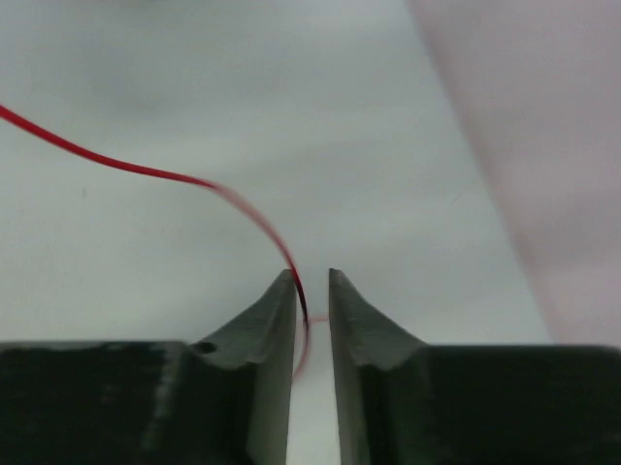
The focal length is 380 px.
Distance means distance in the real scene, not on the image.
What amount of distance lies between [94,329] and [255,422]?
29.7 centimetres

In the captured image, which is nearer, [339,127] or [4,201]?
[4,201]

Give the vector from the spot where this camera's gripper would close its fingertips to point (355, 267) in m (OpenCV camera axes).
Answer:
(0.044, 0.018, 0.252)

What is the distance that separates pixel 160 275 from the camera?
33.0 cm

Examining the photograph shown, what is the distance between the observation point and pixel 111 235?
324mm

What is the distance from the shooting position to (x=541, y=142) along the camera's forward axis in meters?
0.440

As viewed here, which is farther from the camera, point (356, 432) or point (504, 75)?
point (504, 75)

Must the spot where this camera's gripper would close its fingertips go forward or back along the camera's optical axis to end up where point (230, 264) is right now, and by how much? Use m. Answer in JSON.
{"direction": "forward", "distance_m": 0.205}

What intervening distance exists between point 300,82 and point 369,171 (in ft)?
0.425

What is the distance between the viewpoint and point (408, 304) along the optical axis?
0.414m

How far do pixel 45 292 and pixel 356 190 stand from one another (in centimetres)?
30.5

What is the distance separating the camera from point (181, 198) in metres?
0.353

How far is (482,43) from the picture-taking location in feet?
1.529

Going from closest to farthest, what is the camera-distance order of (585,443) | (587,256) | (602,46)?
1. (585,443)
2. (602,46)
3. (587,256)

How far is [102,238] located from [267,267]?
0.145 meters

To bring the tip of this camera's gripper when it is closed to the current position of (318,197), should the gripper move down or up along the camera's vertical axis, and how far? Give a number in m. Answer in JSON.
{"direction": "up", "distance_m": 0.058}

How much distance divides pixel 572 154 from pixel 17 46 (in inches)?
22.06

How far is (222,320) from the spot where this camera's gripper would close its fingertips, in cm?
21.5

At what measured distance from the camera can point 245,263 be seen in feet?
1.180

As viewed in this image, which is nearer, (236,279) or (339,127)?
(236,279)

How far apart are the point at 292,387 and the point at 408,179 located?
27.0 cm

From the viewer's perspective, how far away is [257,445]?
67 millimetres

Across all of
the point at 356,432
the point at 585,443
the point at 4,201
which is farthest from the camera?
the point at 4,201

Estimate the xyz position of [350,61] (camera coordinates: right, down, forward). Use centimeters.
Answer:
(4.5, -21.6, 47.0)

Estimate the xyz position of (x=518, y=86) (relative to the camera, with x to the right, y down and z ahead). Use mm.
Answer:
(240, -176, 444)

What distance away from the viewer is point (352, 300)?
0.350 feet

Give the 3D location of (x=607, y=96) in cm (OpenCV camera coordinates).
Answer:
(29.0, -13.8, 37.2)
